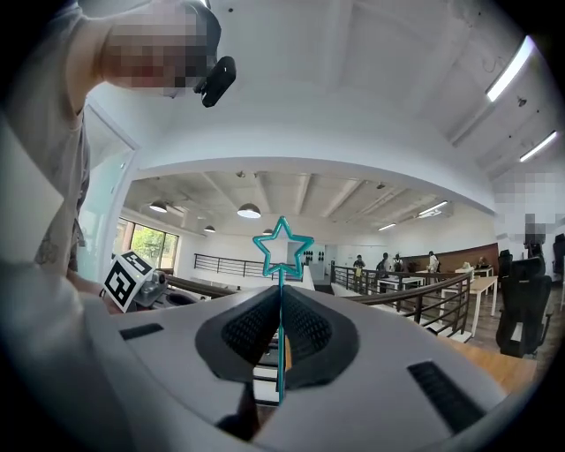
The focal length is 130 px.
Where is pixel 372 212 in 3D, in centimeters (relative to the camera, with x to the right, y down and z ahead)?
(345.5, -42.3, 457.6)

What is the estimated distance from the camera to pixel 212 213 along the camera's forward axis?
5449mm

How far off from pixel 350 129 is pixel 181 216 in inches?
189.73

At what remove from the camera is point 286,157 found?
3.426 ft

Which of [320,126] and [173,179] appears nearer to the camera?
[320,126]

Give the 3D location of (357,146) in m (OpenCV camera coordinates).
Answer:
(0.710, -0.745, 1.085)

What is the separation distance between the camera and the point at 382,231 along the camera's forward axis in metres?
5.361

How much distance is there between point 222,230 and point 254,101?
5.292 meters

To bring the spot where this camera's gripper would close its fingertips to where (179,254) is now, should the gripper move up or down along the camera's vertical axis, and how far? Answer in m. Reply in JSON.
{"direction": "down", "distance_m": 1.383}

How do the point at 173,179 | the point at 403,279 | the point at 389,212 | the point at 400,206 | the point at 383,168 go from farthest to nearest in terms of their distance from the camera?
1. the point at 389,212
2. the point at 400,206
3. the point at 173,179
4. the point at 403,279
5. the point at 383,168

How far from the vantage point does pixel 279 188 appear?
4.050 meters

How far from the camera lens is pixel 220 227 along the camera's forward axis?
18.466ft

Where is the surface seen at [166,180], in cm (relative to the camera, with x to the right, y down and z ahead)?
(-346.9, -126.9, 310.2)

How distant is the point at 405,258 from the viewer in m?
3.908

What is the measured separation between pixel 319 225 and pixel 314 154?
191.84 inches

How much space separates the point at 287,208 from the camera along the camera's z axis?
5.231 metres

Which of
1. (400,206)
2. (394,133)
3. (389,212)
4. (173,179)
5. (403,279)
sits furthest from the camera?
(389,212)

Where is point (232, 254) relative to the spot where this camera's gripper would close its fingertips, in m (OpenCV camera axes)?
(-2.257, 1.349, 5.536)

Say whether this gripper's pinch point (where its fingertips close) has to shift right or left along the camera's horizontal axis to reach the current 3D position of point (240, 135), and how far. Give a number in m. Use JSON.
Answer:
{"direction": "left", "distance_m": 0.398}

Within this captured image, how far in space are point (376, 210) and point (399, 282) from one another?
297.6cm

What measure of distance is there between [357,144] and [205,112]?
1.757 m

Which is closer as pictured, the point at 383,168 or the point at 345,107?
the point at 383,168

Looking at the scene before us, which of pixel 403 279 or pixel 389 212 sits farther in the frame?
pixel 389 212

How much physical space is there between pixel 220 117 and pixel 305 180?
269.7cm

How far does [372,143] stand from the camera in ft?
3.633

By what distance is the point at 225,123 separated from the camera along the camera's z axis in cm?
113.9

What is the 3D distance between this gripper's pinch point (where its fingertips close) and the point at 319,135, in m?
1.373
